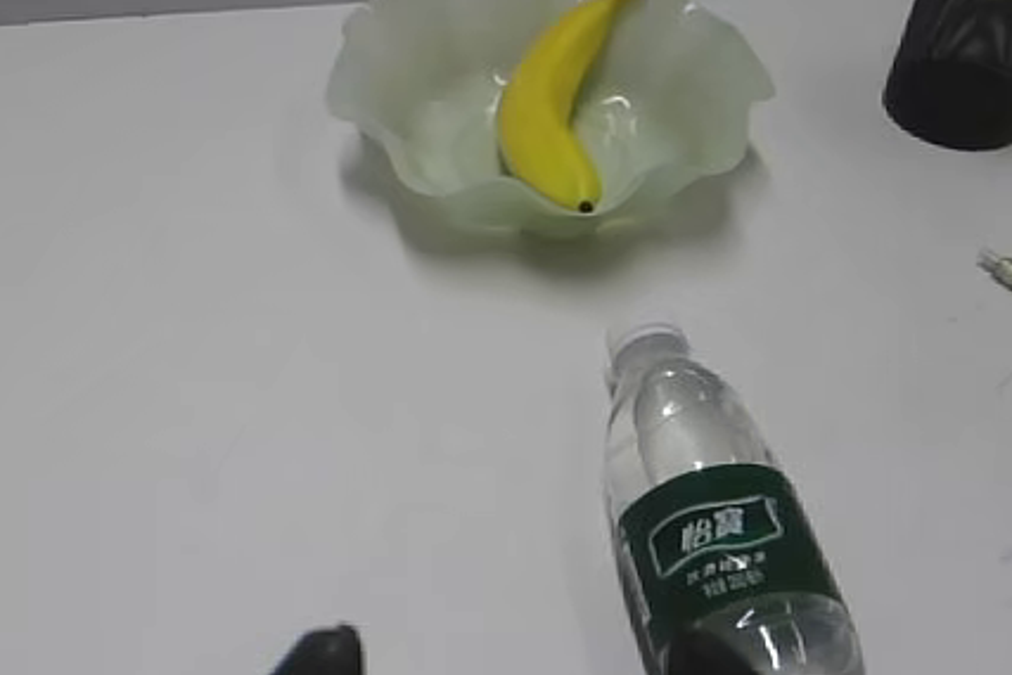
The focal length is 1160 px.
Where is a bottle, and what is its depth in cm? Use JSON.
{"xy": [716, 555], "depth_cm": 37.8}
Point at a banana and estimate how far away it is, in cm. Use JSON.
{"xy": [548, 159], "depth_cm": 52.2}
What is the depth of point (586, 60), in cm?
60.8
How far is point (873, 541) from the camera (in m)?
0.444
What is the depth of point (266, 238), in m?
0.547
